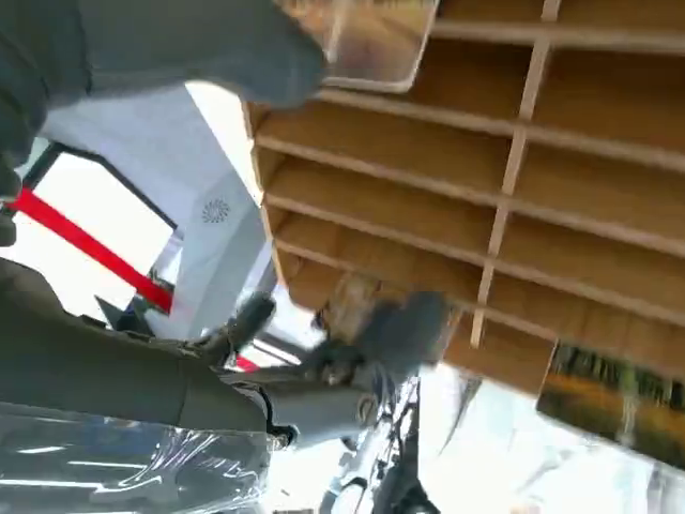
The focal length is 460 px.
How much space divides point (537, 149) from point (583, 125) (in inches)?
0.95

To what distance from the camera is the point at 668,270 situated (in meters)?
0.157

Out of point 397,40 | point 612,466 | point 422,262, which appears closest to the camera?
point 397,40

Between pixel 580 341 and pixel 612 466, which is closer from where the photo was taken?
pixel 580 341

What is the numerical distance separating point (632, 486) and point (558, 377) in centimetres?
86.7

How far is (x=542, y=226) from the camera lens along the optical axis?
0.172 metres

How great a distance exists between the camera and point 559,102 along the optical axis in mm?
139

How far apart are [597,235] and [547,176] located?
0.109ft

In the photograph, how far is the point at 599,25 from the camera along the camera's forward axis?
115 millimetres

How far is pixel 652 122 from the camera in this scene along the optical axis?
0.429ft

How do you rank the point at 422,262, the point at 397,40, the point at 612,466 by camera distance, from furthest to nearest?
the point at 612,466 → the point at 422,262 → the point at 397,40

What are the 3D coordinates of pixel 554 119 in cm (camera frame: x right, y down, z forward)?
(6.2, -4.0, 13.7)

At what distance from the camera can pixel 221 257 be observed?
1.377 m

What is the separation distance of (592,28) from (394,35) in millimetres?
51

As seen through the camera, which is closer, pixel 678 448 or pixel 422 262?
pixel 678 448

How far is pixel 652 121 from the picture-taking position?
13.1 centimetres

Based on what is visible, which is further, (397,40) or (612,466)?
(612,466)

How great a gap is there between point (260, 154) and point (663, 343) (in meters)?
0.171

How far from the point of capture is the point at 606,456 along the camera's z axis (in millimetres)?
839

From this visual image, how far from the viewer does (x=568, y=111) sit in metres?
0.137

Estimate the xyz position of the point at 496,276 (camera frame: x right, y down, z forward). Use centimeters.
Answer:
(6.3, 0.8, 19.2)

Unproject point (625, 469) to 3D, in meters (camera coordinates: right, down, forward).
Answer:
(0.505, 0.380, 0.830)
